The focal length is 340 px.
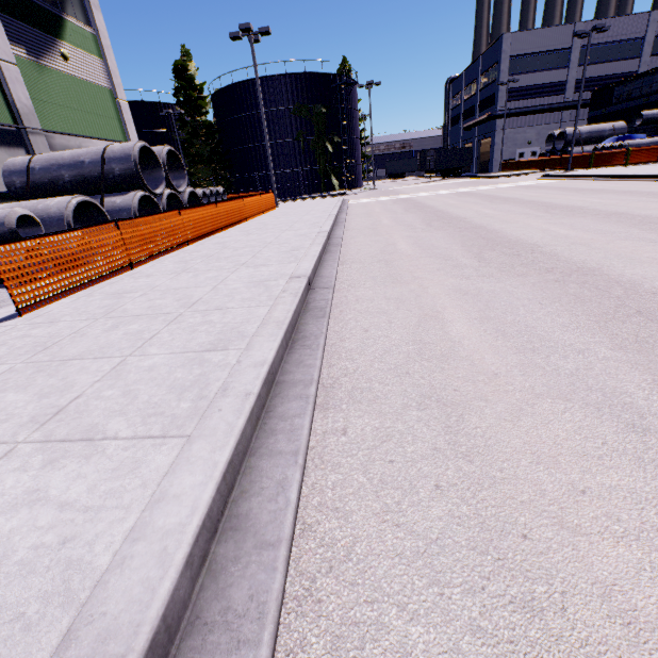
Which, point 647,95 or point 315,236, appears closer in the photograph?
point 315,236

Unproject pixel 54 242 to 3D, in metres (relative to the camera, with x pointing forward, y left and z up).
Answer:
(5.95, 4.81, 1.52)

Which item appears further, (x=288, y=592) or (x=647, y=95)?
(x=647, y=95)

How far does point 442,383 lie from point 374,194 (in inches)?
1234

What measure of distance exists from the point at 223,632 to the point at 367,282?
16.7ft

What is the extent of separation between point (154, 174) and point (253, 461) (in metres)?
16.1

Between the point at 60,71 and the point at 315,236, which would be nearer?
the point at 315,236

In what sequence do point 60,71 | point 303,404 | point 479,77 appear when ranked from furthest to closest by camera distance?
point 479,77 → point 60,71 → point 303,404

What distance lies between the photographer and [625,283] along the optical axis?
464 cm

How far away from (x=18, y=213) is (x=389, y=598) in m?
11.8

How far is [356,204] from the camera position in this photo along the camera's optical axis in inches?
870

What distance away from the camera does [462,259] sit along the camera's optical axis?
6.72 m

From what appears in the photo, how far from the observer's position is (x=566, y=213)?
10401 mm

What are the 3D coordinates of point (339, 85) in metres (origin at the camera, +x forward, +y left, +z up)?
(38.65, -1.15, 27.69)

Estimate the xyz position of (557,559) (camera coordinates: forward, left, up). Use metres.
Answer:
(1.59, -1.06, -1.07)

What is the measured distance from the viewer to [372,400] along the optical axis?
2.84 m

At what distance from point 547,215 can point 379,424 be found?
10895 millimetres

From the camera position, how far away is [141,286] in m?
6.28

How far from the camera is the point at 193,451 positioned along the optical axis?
207 cm

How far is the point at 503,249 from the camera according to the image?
279 inches

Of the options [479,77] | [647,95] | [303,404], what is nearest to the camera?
[303,404]

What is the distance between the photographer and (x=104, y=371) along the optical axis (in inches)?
128

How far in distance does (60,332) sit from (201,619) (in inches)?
171
